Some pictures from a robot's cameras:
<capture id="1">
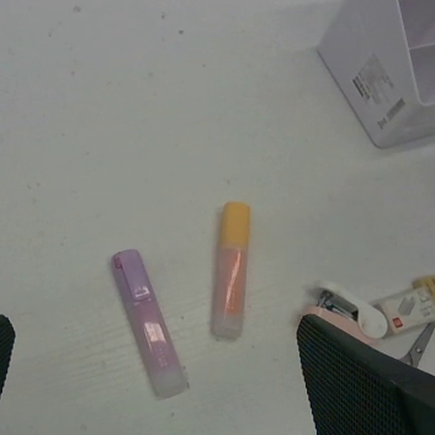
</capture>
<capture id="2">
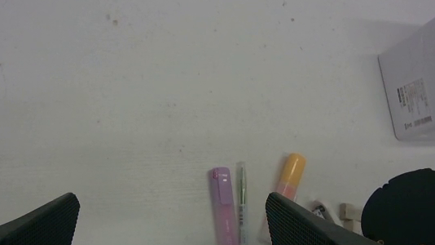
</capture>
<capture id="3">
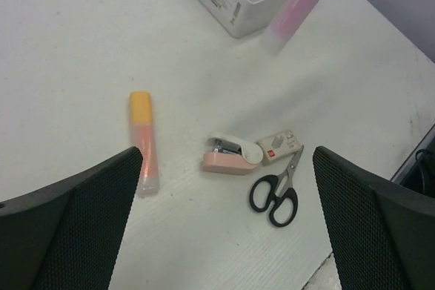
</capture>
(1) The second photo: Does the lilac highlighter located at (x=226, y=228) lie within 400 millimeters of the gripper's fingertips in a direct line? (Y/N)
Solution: Y.
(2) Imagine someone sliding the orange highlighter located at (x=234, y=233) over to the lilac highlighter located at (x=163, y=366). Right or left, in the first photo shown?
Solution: left
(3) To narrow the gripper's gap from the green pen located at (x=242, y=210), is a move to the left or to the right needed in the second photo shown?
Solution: right
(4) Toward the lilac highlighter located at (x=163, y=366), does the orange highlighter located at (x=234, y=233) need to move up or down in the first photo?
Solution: down
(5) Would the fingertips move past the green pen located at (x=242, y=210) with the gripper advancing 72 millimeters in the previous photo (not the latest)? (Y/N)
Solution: N.
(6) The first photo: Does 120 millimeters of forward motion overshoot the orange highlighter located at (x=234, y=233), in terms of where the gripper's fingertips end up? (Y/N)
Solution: N.
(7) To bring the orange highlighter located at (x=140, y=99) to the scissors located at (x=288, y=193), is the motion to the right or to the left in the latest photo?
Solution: right
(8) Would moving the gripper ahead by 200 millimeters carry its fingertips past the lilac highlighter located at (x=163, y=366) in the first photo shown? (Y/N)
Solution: Y.
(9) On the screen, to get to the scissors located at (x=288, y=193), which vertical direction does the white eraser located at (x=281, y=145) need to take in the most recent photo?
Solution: down
